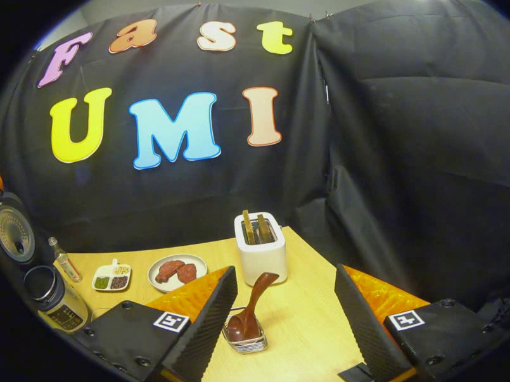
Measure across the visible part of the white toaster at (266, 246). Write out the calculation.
True size ≈ 11.6 cm
Edge pixels: (239, 249), (285, 244)
Size in the image = √((285 - 239)² + (249 - 244)²) = 46 px
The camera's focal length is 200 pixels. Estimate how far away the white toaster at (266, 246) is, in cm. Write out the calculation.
Depth = focal length · true size / size in the image = 200 · 11.6 / 46 = 50.4 cm
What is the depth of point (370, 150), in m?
0.88
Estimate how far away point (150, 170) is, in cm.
66.1
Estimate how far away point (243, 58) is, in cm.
76.8
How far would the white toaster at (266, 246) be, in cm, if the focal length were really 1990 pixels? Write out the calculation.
Depth = focal length · true size / size in the image = 1990 · 11.6 / 46 = 501.8 cm
